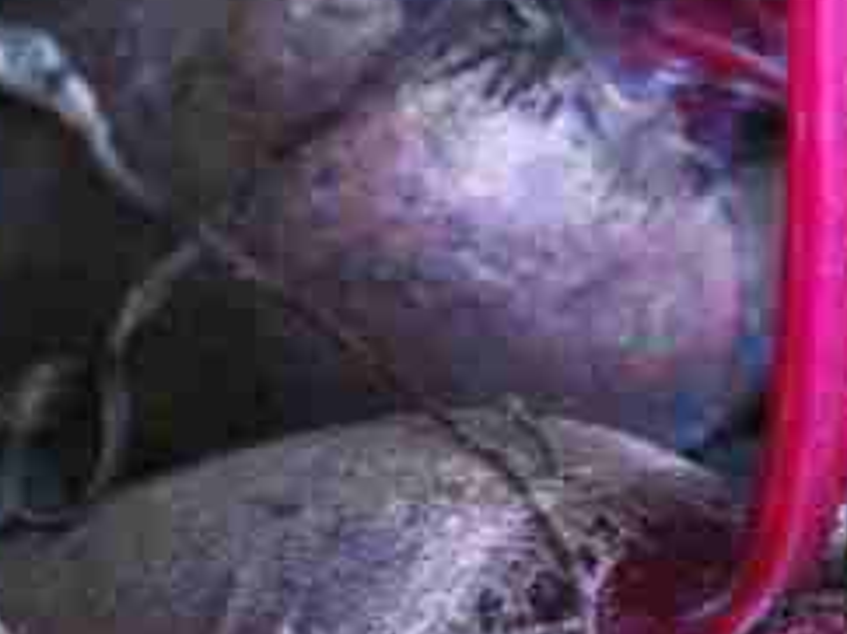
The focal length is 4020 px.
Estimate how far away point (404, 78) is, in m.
0.359
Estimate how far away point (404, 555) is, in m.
0.321
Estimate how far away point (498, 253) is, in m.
0.363
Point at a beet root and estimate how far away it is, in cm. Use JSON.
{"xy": [337, 152], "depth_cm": 36.0}
